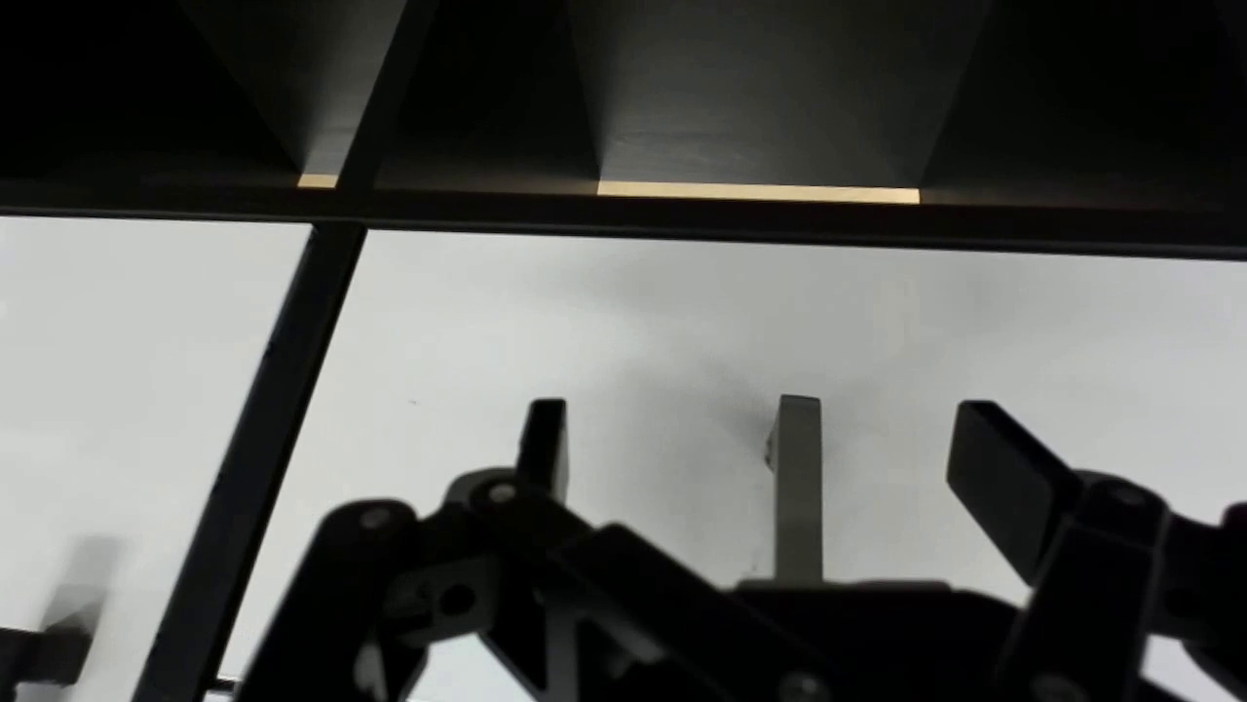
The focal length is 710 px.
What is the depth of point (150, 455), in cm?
24.3
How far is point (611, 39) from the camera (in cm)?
62.2
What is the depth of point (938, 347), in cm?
23.6
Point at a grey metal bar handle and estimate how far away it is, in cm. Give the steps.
Pixel: (800, 487)
Edge pixels: (774, 490), (822, 490)
Span in pixels = 822 − 774 = 48 px
Physical span ≈ 1.3 cm
Depth = focal length × physical span / span in pixels = 710 × 1.3 / 48 = 19.2 cm
